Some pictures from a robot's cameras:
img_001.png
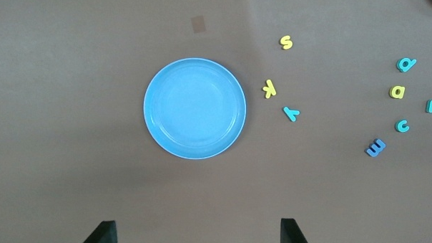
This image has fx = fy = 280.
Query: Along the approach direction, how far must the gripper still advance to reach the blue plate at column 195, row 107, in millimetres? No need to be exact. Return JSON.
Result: {"result_mm": 396}
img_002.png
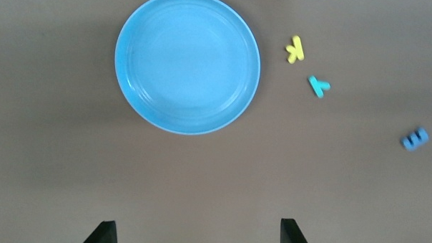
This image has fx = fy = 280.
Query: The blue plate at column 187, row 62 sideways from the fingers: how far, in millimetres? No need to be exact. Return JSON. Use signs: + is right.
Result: {"right_mm": -32}
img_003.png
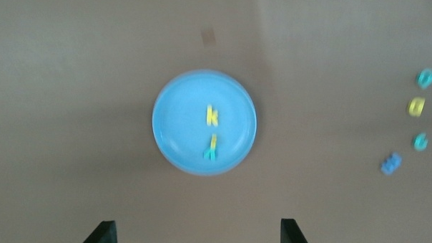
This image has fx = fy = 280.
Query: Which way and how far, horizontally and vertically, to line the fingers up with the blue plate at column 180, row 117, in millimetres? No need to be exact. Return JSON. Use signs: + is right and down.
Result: {"right_mm": -64, "down_mm": -34}
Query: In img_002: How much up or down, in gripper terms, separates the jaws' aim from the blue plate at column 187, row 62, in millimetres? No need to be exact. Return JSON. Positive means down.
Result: {"down_mm": -123}
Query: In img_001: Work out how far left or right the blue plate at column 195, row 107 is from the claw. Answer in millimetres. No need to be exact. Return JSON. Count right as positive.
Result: {"right_mm": -34}
